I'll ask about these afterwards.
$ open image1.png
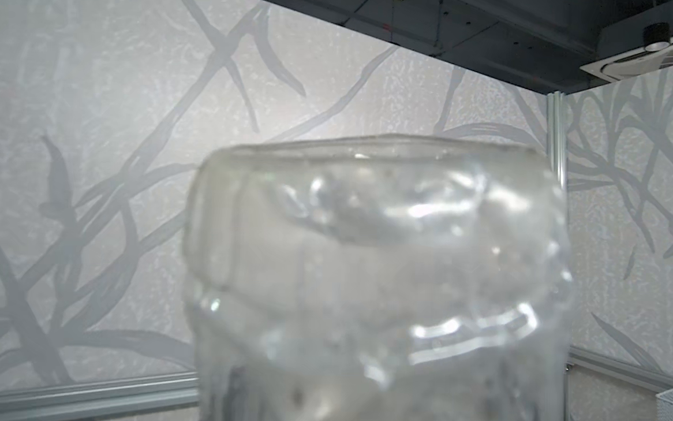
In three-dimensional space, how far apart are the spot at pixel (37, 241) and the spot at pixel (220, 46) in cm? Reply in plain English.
Roughly 34.0 centimetres in a straight line.
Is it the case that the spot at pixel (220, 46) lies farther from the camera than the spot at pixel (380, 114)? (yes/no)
No.
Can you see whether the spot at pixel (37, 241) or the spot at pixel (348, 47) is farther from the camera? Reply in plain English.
It's the spot at pixel (348, 47).
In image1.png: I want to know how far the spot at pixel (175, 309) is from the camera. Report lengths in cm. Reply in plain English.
59.5 centimetres from the camera.
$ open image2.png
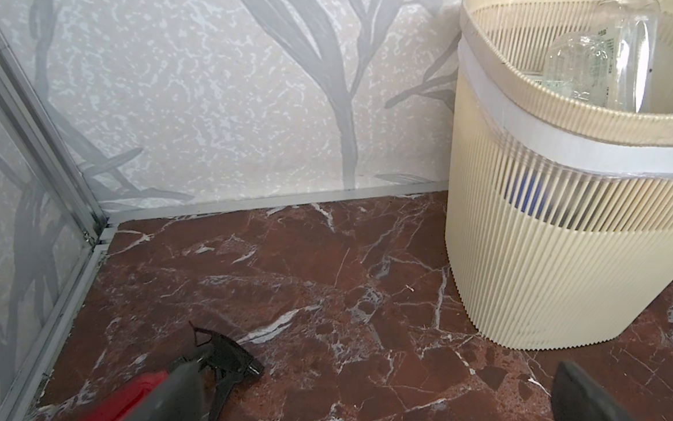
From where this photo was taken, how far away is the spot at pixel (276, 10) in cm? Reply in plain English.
Maybe 45.1 centimetres.
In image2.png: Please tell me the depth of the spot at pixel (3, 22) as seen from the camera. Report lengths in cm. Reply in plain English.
It's roughly 44.4 centimetres from the lens.
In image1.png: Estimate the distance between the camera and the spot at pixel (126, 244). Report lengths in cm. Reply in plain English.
It's roughly 56.9 centimetres from the lens.
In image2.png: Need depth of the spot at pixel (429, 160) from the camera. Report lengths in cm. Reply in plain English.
Roughly 61.7 centimetres from the viewpoint.
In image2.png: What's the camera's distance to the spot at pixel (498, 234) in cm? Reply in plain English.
About 33.0 centimetres from the camera.
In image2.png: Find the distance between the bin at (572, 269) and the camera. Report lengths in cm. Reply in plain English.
About 31.0 centimetres from the camera.
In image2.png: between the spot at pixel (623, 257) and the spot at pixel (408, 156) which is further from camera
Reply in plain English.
I think the spot at pixel (408, 156).
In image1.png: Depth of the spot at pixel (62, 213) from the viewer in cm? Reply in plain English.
It's roughly 53.8 centimetres from the lens.
